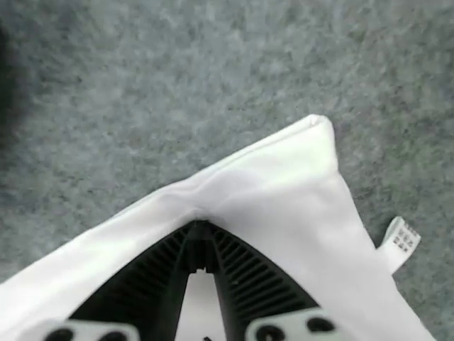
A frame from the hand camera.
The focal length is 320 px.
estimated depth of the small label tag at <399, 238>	12 centimetres
